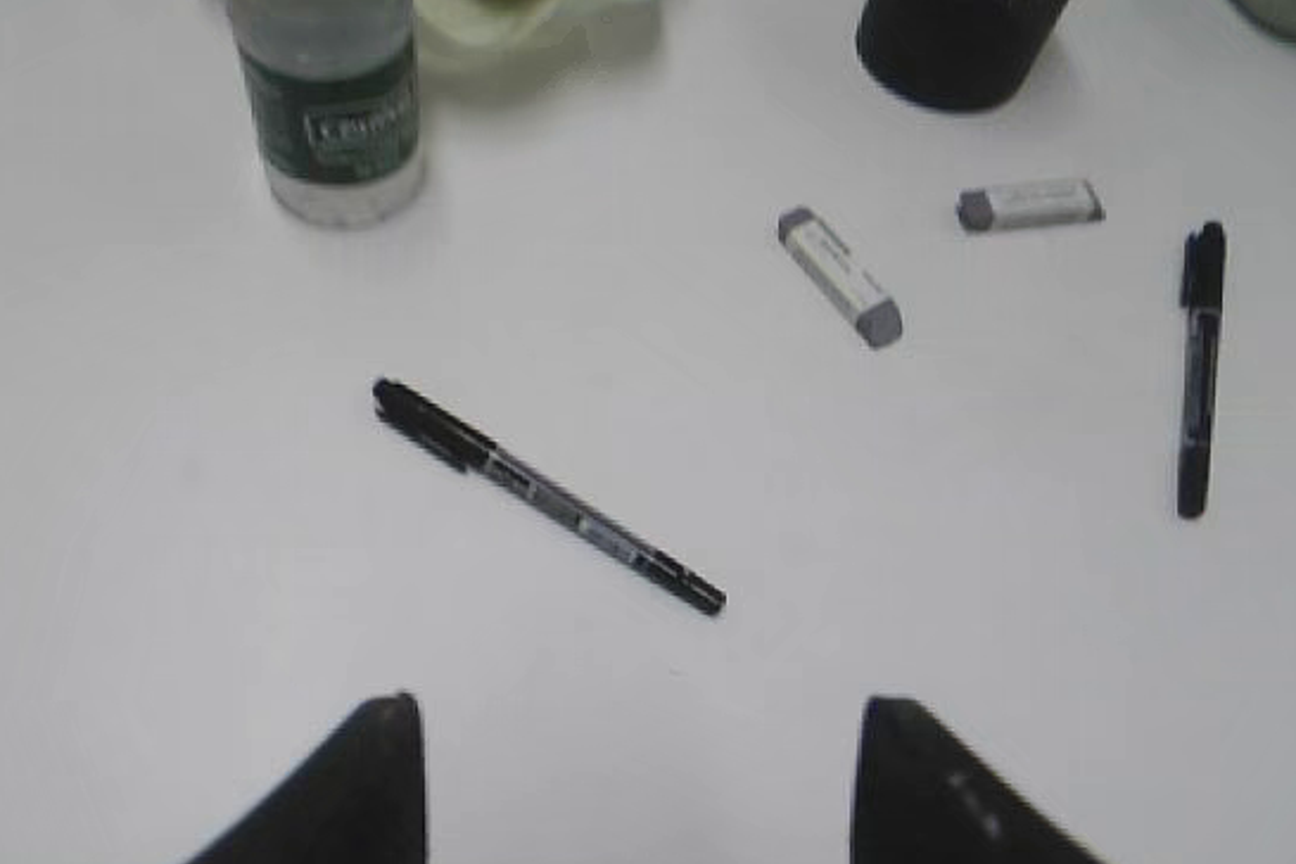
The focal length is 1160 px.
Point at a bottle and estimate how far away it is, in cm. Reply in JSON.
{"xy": [319, 10], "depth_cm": 35.6}
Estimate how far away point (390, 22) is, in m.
0.372
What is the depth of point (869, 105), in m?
0.503
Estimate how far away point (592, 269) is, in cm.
44.3
